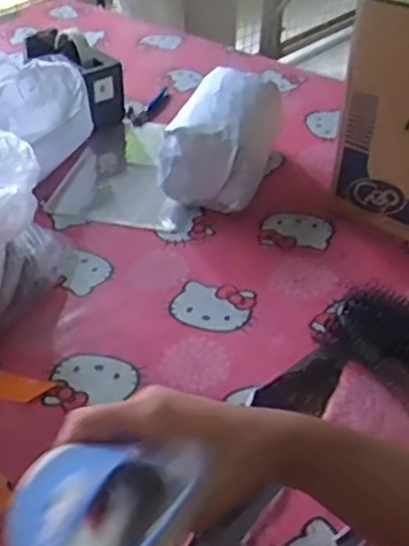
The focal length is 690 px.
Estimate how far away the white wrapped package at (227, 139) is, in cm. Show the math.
Endpoints: (242, 71), (197, 206)
True size ≈ 17.5 cm
Size in pixels = √((242 - 197)² + (206 - 71)²) = 142 px
Depth = focal length × true size / size in pixels = 690 × 17.5 / 142 = 85.0 cm
